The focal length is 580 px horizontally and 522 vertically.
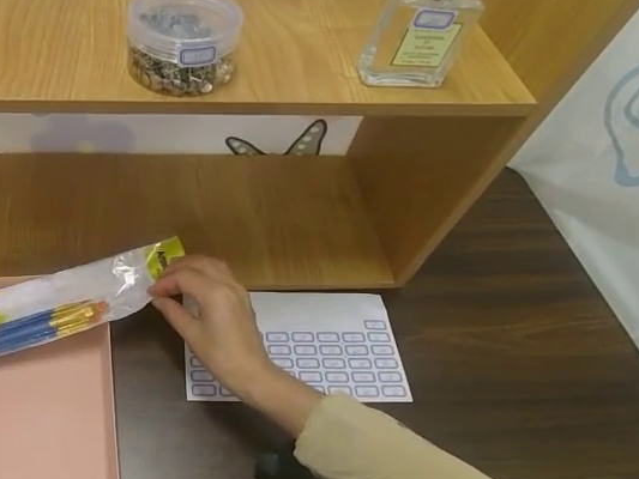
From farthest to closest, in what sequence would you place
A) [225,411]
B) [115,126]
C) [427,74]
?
[115,126] → [225,411] → [427,74]

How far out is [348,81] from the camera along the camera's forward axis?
394 mm

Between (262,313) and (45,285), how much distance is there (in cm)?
21.2

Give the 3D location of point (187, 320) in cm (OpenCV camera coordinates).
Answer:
(-10.2, 7.1, 44.7)

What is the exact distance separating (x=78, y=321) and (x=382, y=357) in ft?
0.928

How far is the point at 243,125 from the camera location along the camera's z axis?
675 millimetres

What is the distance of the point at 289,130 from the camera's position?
69.8cm

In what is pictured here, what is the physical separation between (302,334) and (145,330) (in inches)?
5.85

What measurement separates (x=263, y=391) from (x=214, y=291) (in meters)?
0.087

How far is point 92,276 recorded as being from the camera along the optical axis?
488 millimetres

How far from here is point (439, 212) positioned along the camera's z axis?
557mm

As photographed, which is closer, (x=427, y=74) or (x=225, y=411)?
(x=427, y=74)

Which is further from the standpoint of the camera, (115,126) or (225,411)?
(115,126)

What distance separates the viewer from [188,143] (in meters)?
0.658

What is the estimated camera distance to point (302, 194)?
2.179 feet

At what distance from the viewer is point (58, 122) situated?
1.940 ft

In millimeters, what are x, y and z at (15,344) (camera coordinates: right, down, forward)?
(-251, 100, 442)

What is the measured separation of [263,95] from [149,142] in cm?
32.0

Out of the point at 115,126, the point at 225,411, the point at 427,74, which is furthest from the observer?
the point at 115,126

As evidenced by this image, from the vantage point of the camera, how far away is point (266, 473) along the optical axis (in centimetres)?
44.6

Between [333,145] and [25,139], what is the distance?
0.363 m

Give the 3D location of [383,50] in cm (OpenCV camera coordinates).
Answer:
(3.8, -13.0, 37.5)
